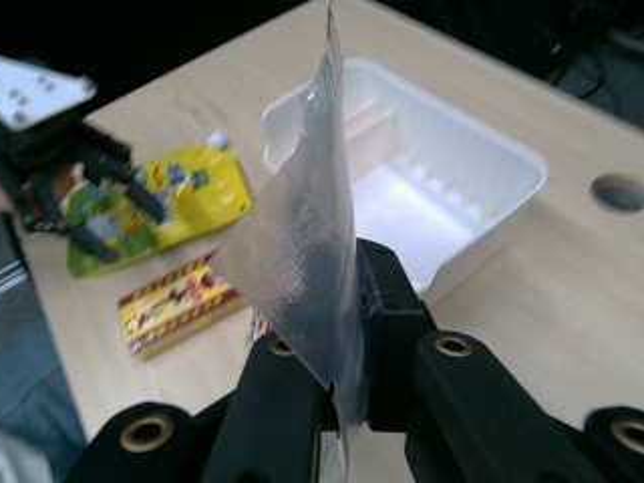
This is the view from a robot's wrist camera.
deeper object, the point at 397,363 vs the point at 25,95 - The point at 25,95.
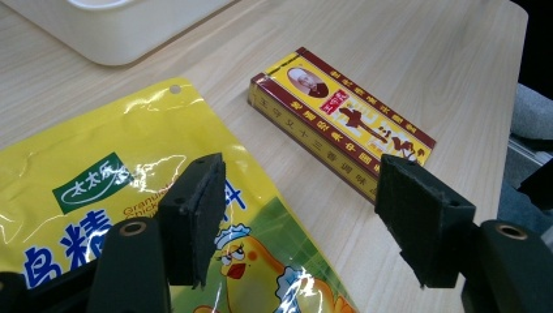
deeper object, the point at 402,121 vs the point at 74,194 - The point at 402,121.
